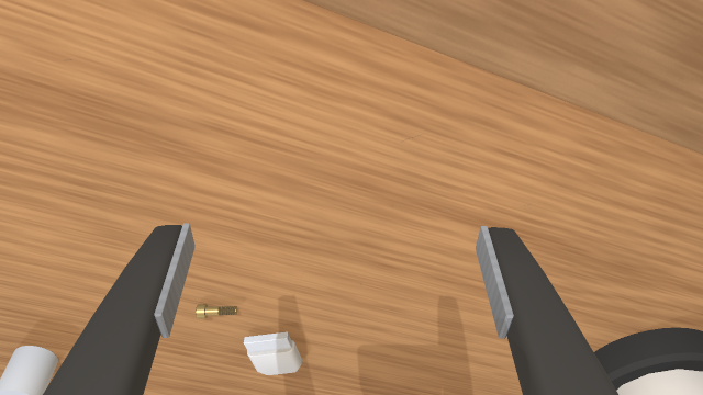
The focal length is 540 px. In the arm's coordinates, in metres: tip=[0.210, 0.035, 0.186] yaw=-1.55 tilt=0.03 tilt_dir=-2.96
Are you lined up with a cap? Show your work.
Cap: pixel (28, 371)
Going straight down, the gripper lands at: (336, 68)
Error right in the image ≈ -0.176 m
Error up in the image ≈ -0.188 m
Image right, in the arm's axes = (cos(yaw), sin(yaw)) = (cos(-1.55), sin(-1.55)) = (0.021, -1.000)
Image up, in the arm's axes = (-sin(yaw), cos(yaw)) = (1.000, 0.021)
Move = error right × image right + error up × image up = -0.176 × (0.021, -1.000) + (-0.188) × (1.000, 0.021) = (-0.192, 0.172) m
Target = tip + move = (0.210, 0.035) + (-0.192, 0.172) = (0.018, 0.207) m
Length of the move = √((-0.192)² + 0.172²) = 0.258 m
Lined up (within 0.02 m)? 0.258 ≥ 0.02, so no
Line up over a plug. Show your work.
Plug: pixel (274, 353)
Going straight down, the gripper lands at: (336, 68)
Error right in the image ≈ -0.035 m
Error up in the image ≈ -0.182 m
Image right, in the arm's axes = (cos(yaw), sin(yaw)) = (cos(-1.55), sin(-1.55)) = (0.021, -1.000)
Image up, in the arm's axes = (-sin(yaw), cos(yaw)) = (1.000, 0.021)
Move = error right × image right + error up × image up = -0.035 × (0.021, -1.000) + (-0.182) × (1.000, 0.021) = (-0.183, 0.031) m
Target = tip + move = (0.210, 0.035) + (-0.183, 0.031) = (0.027, 0.066) m
Length of the move = √((-0.183)² + 0.031²) = 0.186 m
Lined up before moving (within 0.02 m)? 0.186 ≥ 0.02, so no
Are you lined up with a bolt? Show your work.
Bolt: pixel (214, 311)
Going straight down, the gripper lands at: (336, 68)
Error right in the image ≈ -0.065 m
Error up in the image ≈ -0.145 m
Image right, in the arm's axes = (cos(yaw), sin(yaw)) = (cos(-1.55), sin(-1.55)) = (0.021, -1.000)
Image up, in the arm's axes = (-sin(yaw), cos(yaw)) = (1.000, 0.021)
Move = error right × image right + error up × image up = -0.065 × (0.021, -1.000) + (-0.145) × (1.000, 0.021) = (-0.146, 0.062) m
Target = tip + move = (0.210, 0.035) + (-0.146, 0.062) = (0.064, 0.097) m
Length of the move = √((-0.146)² + 0.062²) = 0.159 m
Lined up (within 0.02 m)? 0.159 ≥ 0.02, so no
